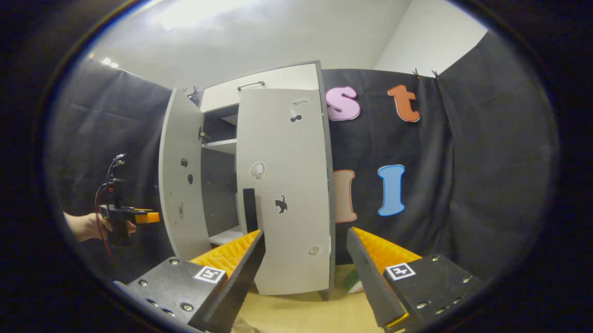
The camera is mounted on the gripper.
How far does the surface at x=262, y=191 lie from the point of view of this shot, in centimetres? 49.5 cm
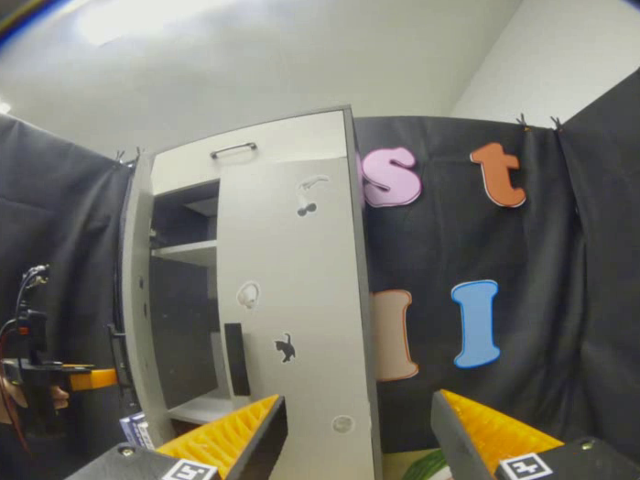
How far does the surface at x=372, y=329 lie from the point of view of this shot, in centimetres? 49.6 cm
